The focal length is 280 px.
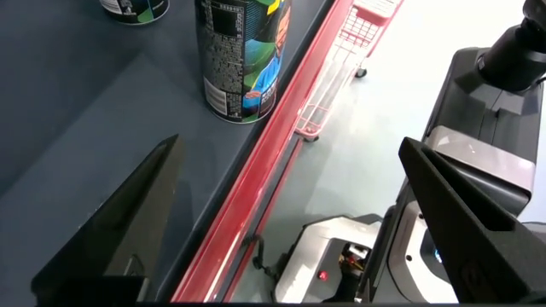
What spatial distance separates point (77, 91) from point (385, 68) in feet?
5.256

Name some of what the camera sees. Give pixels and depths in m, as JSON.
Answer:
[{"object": "dark grey shelf", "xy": [85, 111], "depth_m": 0.245}]

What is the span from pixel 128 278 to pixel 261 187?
20.3cm

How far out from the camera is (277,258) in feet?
3.439

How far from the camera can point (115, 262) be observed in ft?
0.242

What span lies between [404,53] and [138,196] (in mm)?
1851

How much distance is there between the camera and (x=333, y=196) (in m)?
1.200

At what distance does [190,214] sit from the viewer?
0.716 ft

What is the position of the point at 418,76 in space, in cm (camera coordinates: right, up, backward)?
(80.8, 46.7, -155.1)

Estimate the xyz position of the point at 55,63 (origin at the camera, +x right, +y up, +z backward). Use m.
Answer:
(-0.204, 0.091, -0.260)

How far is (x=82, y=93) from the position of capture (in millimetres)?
252

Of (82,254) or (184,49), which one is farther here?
(184,49)

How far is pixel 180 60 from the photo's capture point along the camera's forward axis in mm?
279

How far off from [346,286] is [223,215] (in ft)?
2.625

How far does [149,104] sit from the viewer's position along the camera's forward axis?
0.837 feet

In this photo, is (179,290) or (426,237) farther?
(426,237)

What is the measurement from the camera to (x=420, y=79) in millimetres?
1539

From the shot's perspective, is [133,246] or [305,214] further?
[305,214]
